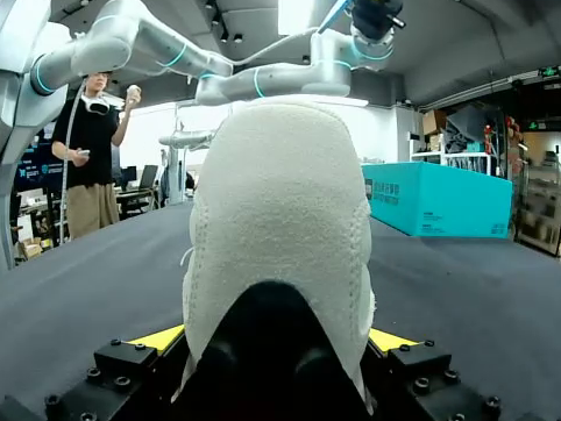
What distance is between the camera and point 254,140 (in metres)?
0.08

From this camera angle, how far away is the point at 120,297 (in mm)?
173

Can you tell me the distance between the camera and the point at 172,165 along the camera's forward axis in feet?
6.74

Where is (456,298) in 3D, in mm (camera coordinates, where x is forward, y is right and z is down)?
(174, 166, 76)

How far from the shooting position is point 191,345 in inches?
2.95

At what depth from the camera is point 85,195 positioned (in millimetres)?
1086

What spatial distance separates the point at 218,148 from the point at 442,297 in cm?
22.1

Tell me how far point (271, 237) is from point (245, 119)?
0.04 m

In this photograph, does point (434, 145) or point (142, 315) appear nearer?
point (142, 315)

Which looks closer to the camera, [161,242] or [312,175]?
[312,175]

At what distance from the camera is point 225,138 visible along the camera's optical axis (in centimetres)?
8.0

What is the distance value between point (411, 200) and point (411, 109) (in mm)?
5510

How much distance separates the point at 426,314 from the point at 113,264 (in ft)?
1.11

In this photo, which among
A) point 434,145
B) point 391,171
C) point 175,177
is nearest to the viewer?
point 391,171

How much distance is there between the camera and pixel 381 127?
4832 mm

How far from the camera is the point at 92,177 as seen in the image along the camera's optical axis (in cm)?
110.6

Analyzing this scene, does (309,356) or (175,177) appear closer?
(309,356)

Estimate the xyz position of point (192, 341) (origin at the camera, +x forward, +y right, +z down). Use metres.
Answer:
(0.074, -0.032, 0.046)

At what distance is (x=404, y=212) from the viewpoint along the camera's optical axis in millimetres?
439

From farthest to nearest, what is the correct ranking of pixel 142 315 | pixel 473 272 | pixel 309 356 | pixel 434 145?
pixel 434 145, pixel 473 272, pixel 142 315, pixel 309 356

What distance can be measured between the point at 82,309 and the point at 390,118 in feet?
18.93

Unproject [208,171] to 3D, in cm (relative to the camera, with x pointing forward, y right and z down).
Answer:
(8.0, -2.4, -1.4)

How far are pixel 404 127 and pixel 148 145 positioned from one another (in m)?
5.66
